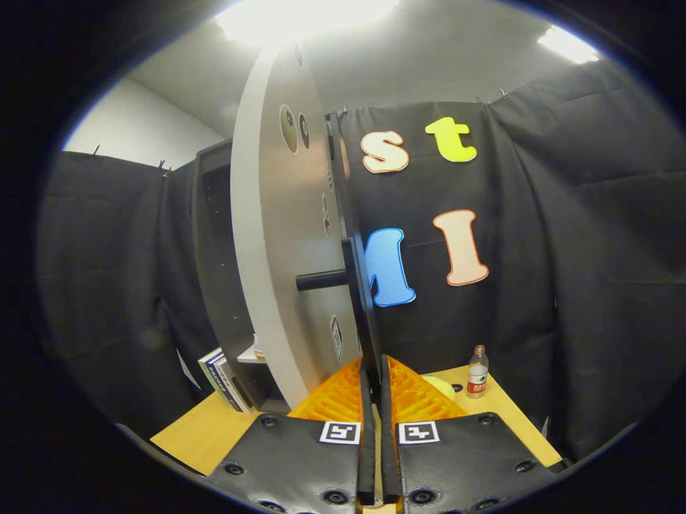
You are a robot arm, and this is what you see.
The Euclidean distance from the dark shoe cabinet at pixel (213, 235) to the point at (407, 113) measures 874 millimetres.
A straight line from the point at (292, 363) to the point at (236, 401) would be 765 millimetres long.
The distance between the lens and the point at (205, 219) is 506 millimetres.
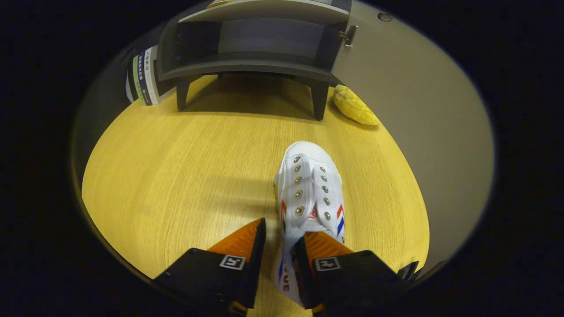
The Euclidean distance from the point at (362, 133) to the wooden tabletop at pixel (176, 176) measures 366 millimetres.
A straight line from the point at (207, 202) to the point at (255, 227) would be 82 millimetres long.
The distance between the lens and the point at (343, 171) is 213 millimetres.
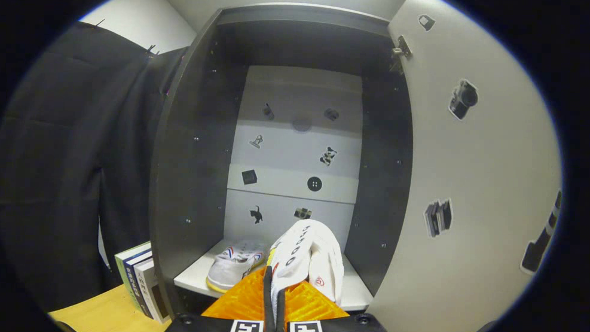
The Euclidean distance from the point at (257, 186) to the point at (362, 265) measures 343 millimetres.
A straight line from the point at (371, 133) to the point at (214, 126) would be 354 millimetres long.
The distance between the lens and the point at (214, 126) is 370 millimetres.
